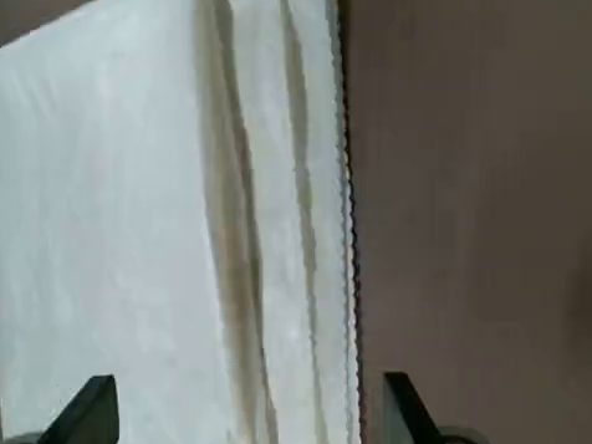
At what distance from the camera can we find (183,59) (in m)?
0.243

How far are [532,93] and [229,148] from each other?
139 mm

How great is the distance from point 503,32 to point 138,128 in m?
0.195

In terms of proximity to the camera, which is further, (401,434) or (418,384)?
(418,384)

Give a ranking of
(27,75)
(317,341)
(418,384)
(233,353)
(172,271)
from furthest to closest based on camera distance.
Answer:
(27,75)
(172,271)
(233,353)
(317,341)
(418,384)

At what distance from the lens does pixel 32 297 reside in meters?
0.399

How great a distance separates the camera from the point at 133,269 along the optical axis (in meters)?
0.301

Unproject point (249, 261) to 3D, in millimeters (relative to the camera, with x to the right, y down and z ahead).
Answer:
(-24, 20, 245)

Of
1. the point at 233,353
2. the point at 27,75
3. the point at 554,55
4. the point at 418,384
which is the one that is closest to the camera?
the point at 554,55

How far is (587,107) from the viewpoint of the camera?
6.12 inches

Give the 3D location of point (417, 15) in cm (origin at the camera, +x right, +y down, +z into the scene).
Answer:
(4.7, -8.0, 18.6)

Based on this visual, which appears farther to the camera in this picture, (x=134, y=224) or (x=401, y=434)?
(x=134, y=224)

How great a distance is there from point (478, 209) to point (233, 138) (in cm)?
12.2

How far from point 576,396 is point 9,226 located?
42.5 centimetres

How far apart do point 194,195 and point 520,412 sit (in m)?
0.176

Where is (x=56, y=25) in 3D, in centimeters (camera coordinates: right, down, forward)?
(-16.0, -13.1, 31.1)

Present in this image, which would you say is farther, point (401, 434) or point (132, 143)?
point (132, 143)

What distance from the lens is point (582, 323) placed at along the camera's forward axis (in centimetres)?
16.2

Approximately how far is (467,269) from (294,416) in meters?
0.115

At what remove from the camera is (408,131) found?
0.192 metres

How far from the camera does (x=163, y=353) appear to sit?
29.4cm

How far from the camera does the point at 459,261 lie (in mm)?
184

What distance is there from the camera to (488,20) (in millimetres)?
171
